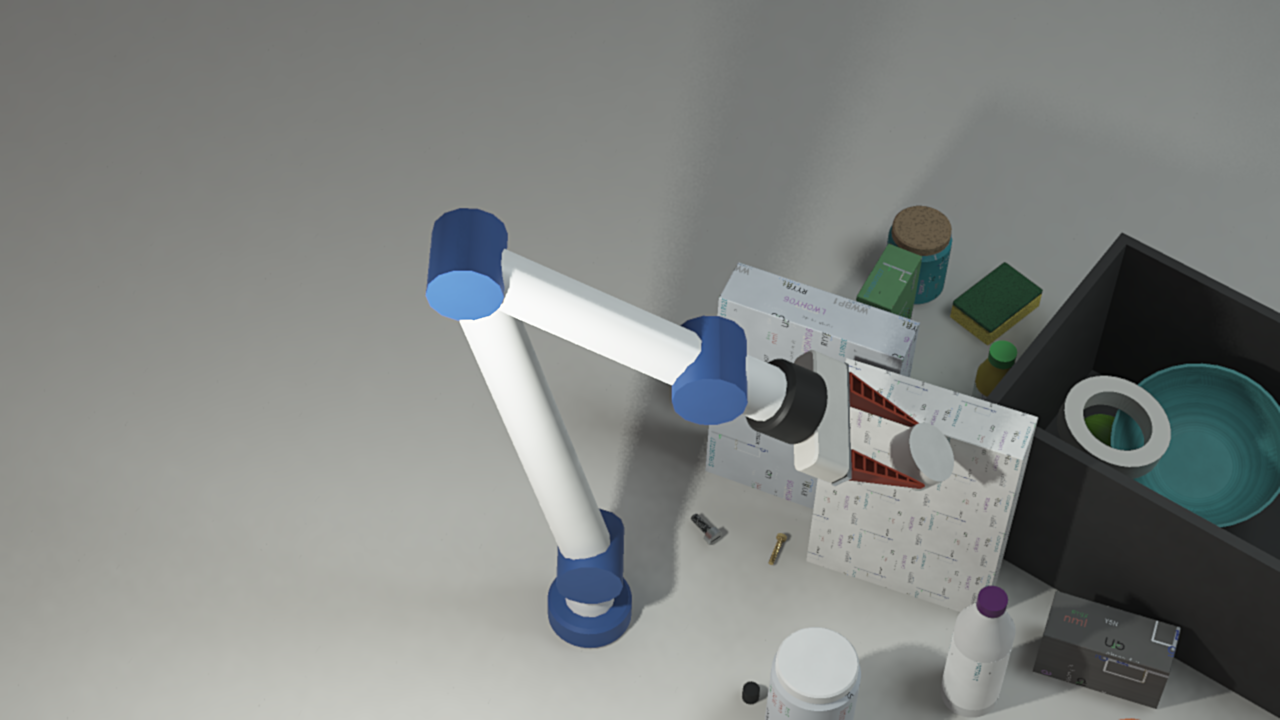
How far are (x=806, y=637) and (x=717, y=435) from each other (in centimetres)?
30.8

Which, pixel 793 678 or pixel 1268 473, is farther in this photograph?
pixel 1268 473

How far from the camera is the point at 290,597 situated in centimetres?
255.2

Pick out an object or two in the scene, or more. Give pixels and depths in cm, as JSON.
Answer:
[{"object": "box", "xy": [935, 521], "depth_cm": 245.9}]

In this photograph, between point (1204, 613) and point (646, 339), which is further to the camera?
point (1204, 613)

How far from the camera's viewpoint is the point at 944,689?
97.57 inches

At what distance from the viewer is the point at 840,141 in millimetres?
2996

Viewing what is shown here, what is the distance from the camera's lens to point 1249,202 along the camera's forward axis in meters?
2.948

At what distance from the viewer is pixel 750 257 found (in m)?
2.871

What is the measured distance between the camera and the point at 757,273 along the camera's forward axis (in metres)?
2.461

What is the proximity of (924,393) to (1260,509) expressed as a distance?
396mm

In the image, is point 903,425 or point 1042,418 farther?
point 1042,418

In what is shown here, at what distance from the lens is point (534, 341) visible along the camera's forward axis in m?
2.781

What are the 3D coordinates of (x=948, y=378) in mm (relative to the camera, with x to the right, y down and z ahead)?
(354, 21, 2762)

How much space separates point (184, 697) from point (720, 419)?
0.684 metres

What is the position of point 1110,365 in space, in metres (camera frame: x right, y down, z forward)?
(0.537, 0.006, 2.747)

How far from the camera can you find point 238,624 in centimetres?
252.9

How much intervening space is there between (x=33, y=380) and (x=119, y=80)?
484mm
